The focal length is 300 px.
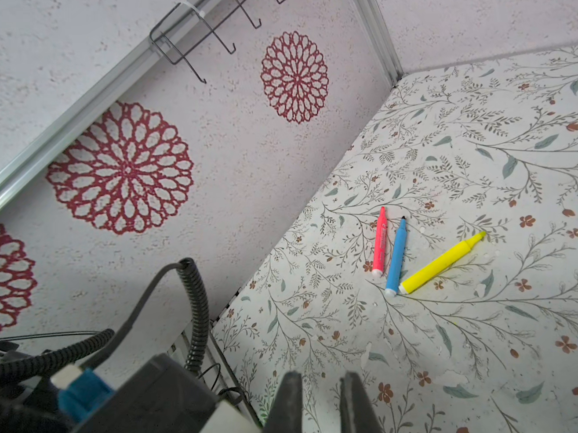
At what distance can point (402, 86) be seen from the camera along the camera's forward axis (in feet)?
2.209

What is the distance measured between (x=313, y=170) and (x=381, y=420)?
0.523 m

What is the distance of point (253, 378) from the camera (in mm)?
447

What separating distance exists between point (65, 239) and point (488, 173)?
0.656 m

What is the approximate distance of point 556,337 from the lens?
0.242 m

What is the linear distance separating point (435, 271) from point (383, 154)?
285 millimetres

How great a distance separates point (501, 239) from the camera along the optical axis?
1.068ft

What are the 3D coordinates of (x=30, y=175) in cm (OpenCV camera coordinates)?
(-35.5, -5.4, 45.6)

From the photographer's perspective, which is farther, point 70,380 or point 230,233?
point 230,233

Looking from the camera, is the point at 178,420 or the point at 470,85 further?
the point at 470,85

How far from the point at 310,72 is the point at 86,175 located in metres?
0.468

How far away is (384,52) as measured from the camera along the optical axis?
28.70 inches

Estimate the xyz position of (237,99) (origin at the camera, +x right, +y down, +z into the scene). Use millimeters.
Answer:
(-97, -217, 600)

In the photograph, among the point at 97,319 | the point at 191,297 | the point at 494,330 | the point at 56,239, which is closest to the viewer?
the point at 191,297

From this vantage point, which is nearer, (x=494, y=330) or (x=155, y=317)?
(x=494, y=330)

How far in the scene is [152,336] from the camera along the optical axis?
62.1 centimetres

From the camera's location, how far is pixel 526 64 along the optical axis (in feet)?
1.516

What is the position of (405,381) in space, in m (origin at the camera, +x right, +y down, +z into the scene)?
(0.128, 0.169, 0.306)

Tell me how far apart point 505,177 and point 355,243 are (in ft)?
0.757

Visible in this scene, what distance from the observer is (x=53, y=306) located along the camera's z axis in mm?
529

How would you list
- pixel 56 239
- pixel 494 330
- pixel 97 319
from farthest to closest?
1. pixel 97 319
2. pixel 56 239
3. pixel 494 330

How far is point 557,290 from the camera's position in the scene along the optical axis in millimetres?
262

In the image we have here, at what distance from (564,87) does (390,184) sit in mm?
281
